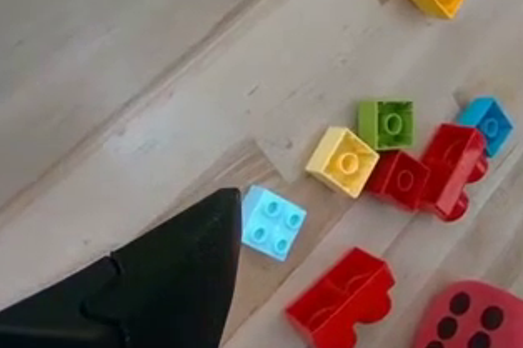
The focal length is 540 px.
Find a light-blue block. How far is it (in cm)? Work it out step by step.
Pixel: (272, 217)
Endpoints: (255, 249), (280, 196)
Apparent span = sqrt((280 - 255)^2 + (249 - 196)^2) = 59 px
Real span ≈ 3.2 cm
Depth = focal length * real span / apparent span = 540 * 3.2 / 59 = 29.3 cm
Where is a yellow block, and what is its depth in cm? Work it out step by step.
Pixel: (342, 160)
Endpoints: (316, 146), (370, 173)
Apparent span = sqrt((370 - 316)^2 + (173 - 146)^2) = 60 px
Real span ≈ 3.7 cm
Depth = focal length * real span / apparent span = 540 * 3.7 / 60 = 33.3 cm
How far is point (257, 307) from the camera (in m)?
0.322
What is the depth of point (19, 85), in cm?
25.3
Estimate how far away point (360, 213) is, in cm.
36.0
